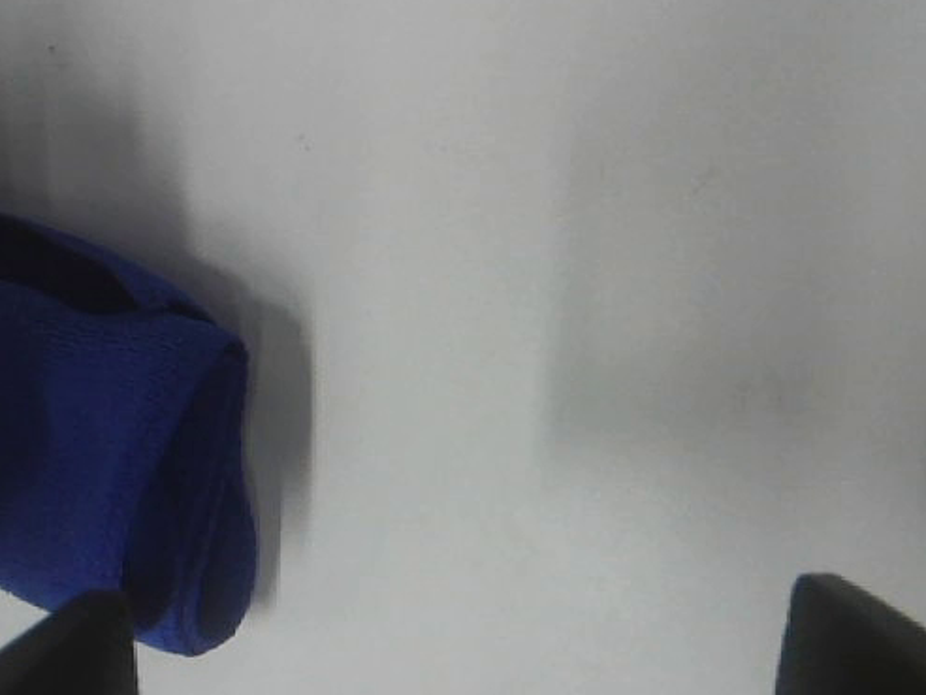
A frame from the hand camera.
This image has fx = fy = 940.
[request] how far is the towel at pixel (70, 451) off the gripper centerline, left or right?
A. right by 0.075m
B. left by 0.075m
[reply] B
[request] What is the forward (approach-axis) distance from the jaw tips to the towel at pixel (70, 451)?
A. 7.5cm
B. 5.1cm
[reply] A
